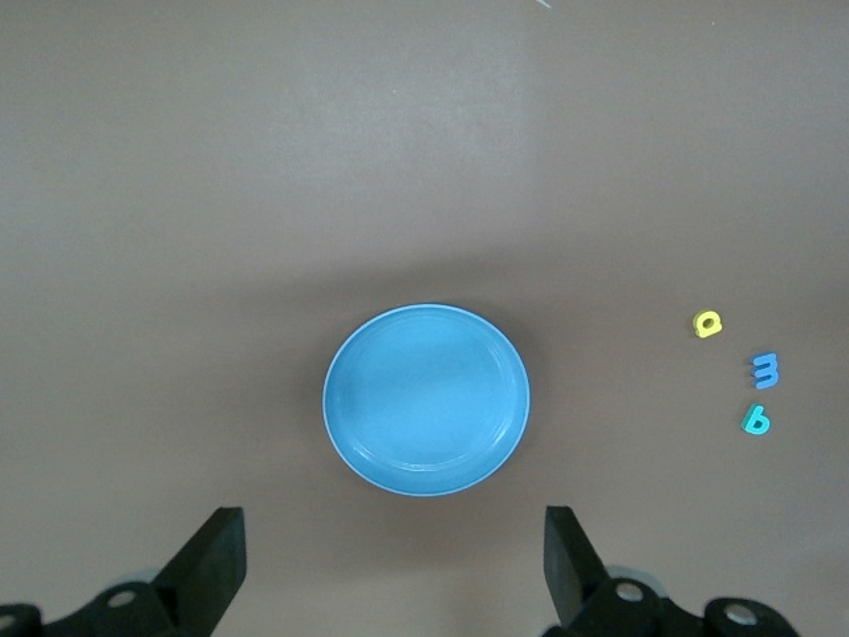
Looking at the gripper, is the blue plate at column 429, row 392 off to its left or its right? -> Right.
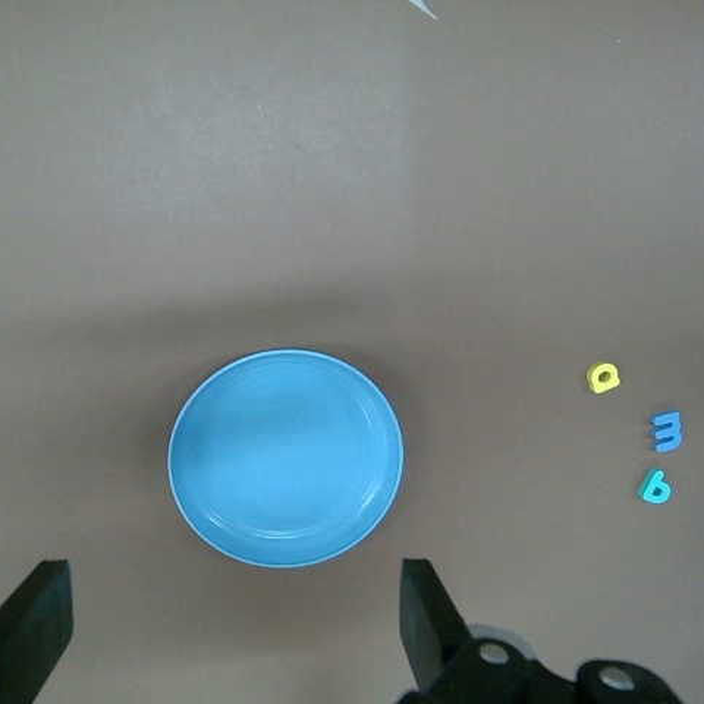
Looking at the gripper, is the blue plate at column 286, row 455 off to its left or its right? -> Right.
